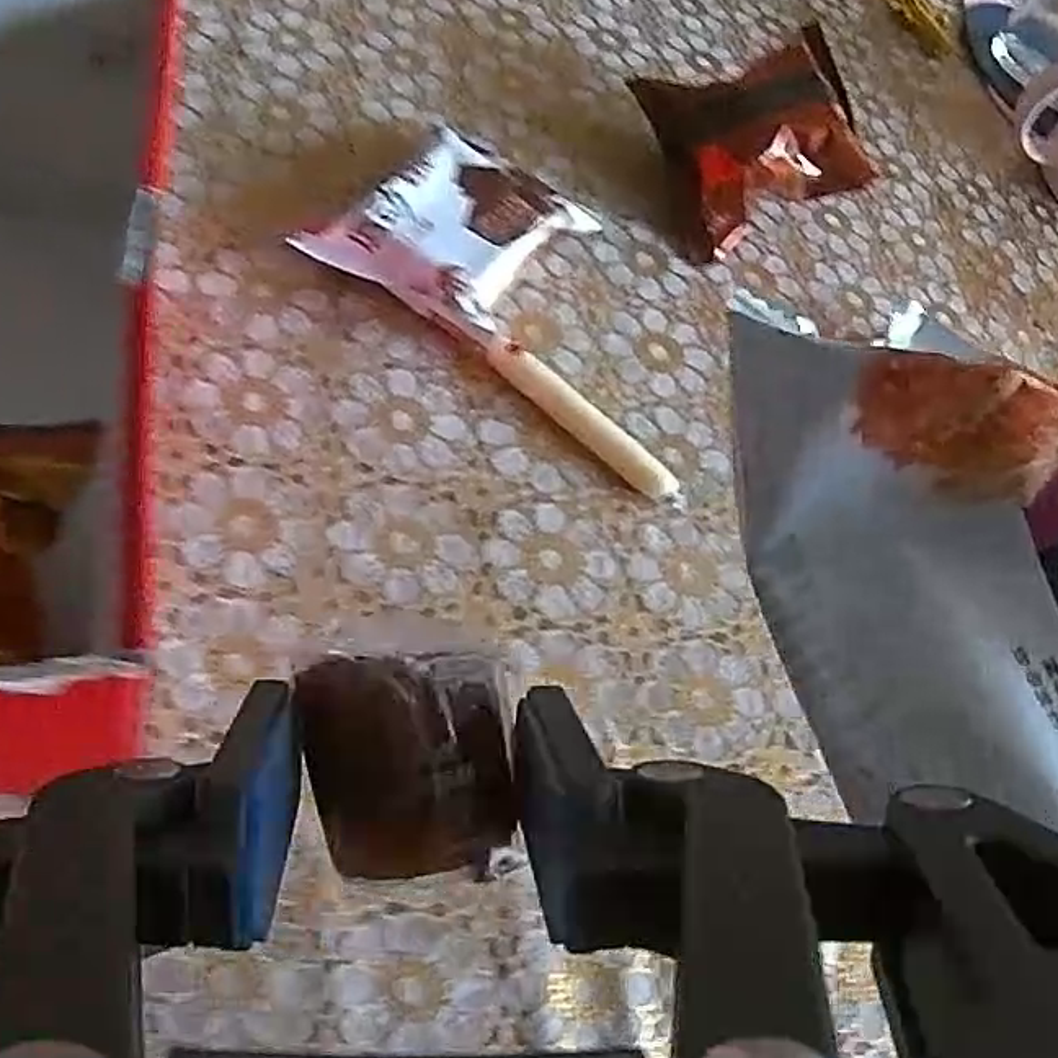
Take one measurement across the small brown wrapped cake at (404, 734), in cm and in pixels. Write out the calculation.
Actual span: about 2.6 cm
Edges: (397, 656), (419, 877)
Span in pixels = sqrt((419 - 397)^2 + (877 - 656)^2) = 222 px
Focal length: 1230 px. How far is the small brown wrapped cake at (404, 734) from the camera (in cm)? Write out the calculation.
Depth = focal length * actual span / span in pixels = 1230 * 2.6 / 222 = 14.4 cm
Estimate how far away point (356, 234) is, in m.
0.416
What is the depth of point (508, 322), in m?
0.438
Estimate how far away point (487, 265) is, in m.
0.414
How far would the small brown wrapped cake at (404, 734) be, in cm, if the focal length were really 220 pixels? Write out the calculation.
Depth = focal length * actual span / span in pixels = 220 * 2.6 / 222 = 2.6 cm
